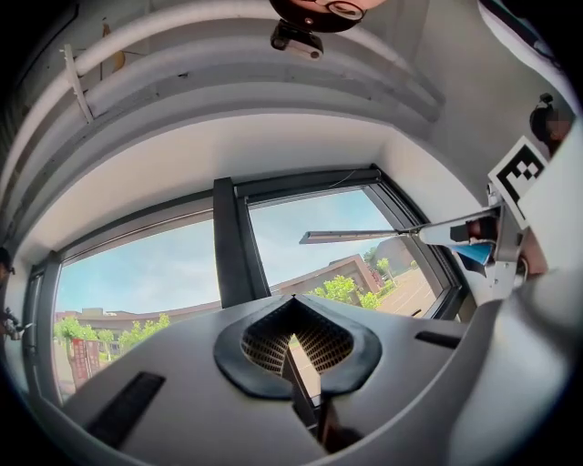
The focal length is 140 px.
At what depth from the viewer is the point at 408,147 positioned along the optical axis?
0.515 metres

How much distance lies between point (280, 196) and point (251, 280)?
0.340m

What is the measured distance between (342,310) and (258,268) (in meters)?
0.340

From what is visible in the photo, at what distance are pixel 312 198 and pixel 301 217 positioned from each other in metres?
0.154

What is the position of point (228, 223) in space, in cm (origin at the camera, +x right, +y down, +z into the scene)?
(-20.1, -2.4, 41.2)

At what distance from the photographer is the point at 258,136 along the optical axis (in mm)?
444

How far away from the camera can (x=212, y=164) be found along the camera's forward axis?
45.9 cm

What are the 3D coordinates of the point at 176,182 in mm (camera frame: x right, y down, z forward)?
(-464, -196, 441)

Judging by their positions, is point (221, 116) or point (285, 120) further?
point (285, 120)

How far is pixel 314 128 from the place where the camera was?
49.1cm

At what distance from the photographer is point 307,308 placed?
0.087 meters

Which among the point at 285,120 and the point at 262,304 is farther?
the point at 285,120

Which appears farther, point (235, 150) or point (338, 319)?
point (235, 150)

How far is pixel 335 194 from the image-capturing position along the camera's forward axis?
815 mm

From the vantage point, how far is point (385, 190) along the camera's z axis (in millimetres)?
682

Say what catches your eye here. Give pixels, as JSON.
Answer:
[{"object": "blade", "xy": [356, 238]}]

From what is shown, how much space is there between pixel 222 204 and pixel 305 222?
404mm

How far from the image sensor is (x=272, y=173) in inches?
24.07
